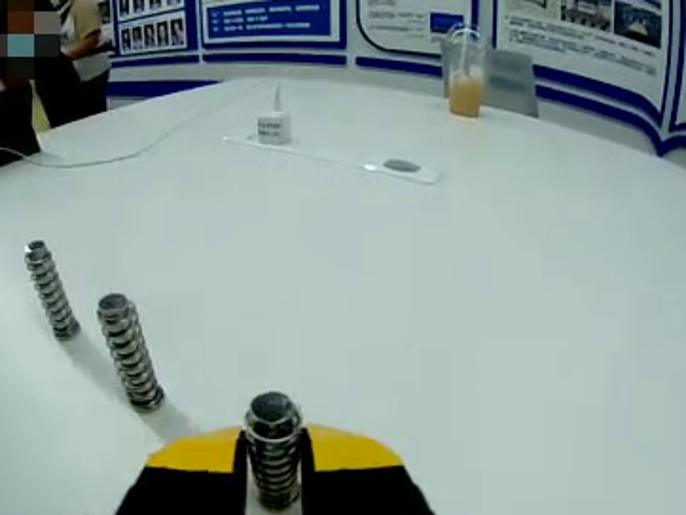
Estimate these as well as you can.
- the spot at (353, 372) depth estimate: 187mm
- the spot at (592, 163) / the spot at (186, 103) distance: 803mm
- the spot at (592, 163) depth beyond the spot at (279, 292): 321mm
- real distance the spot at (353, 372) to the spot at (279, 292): 74mm
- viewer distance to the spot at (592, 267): 281mm
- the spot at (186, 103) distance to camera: 769mm
